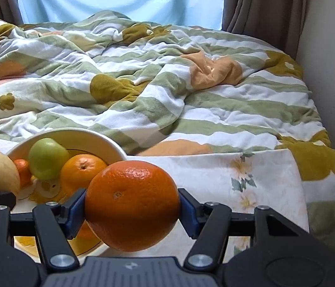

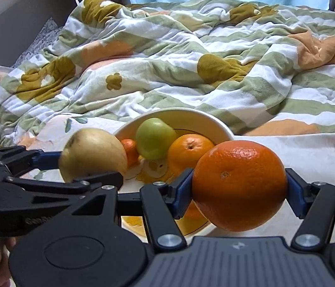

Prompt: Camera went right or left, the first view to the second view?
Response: Left.

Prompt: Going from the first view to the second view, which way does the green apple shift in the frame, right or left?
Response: Right.

